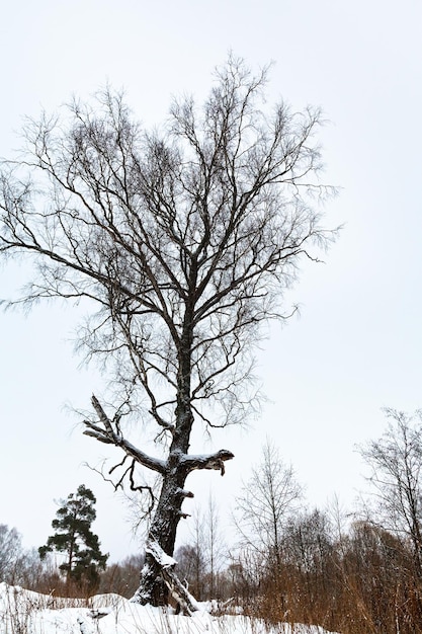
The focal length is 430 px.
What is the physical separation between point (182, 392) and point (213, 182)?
533 centimetres

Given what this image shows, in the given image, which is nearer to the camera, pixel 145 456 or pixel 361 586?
pixel 361 586

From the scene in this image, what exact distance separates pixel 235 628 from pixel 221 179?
9120 millimetres

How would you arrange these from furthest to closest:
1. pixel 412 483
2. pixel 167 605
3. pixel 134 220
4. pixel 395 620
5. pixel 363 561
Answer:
pixel 412 483, pixel 134 220, pixel 167 605, pixel 363 561, pixel 395 620

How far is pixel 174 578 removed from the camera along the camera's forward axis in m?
6.44

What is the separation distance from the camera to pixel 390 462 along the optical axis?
2172 centimetres

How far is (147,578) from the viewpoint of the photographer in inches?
274

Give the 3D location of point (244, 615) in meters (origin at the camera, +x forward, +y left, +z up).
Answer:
(4.46, -0.35, -3.09)

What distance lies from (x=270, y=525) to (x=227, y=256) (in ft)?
57.4

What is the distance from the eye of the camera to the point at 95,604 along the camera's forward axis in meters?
6.47

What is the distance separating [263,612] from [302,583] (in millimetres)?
450

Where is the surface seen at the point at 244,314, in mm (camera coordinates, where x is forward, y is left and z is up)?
(10336, -802, 61)

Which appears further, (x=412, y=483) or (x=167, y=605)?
(x=412, y=483)

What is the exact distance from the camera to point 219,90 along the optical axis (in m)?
10.9

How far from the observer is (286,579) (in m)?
3.73

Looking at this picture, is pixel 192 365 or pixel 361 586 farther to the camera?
pixel 192 365

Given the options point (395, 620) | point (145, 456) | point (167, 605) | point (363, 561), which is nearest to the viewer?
point (395, 620)

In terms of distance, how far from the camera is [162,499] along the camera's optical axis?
25.3ft

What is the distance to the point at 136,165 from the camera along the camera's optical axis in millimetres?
10125

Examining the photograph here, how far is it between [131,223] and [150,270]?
45.0 inches

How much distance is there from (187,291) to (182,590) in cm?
614

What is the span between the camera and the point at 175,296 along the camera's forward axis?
1052 cm

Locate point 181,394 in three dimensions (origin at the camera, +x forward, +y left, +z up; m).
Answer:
(8.75, 0.60, -1.57)
